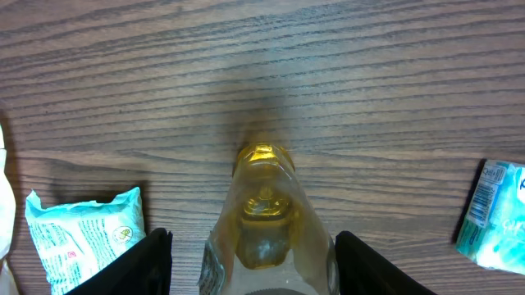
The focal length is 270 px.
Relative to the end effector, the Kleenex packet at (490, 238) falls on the right.
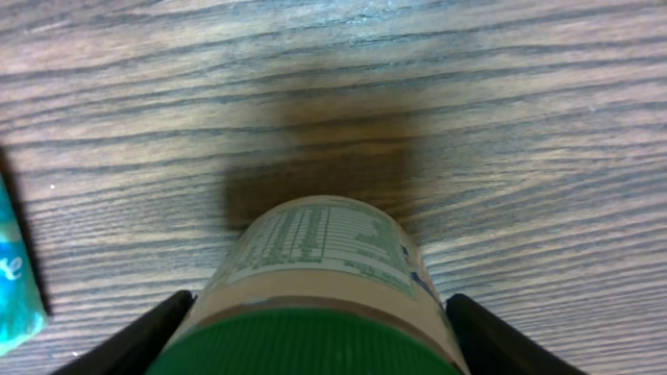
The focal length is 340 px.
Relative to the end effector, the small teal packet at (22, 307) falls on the left.
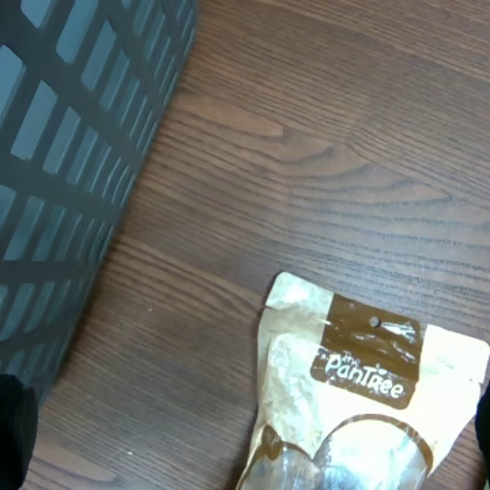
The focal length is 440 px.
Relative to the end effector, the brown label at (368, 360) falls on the right.
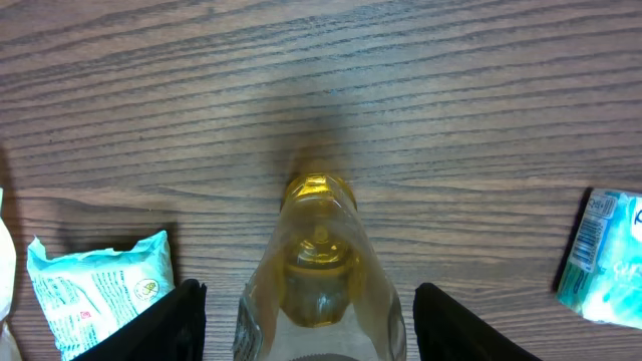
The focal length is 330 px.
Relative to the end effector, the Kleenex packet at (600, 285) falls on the right.
